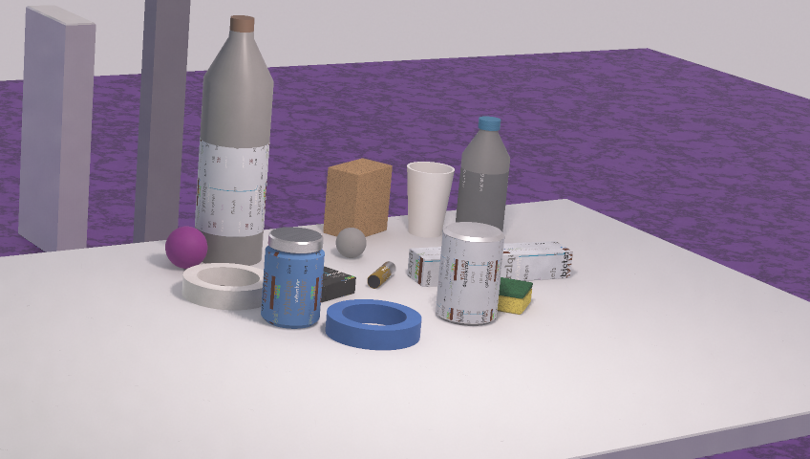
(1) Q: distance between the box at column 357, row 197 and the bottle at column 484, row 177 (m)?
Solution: I'd say 0.17 m.
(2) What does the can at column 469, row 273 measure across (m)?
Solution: Maybe 0.07 m.
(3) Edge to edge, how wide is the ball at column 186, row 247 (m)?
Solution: I'd estimate 0.05 m.
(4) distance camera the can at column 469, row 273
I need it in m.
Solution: Around 2.39 m.
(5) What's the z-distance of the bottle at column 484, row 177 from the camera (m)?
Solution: The camera is 2.71 m from the bottle at column 484, row 177.
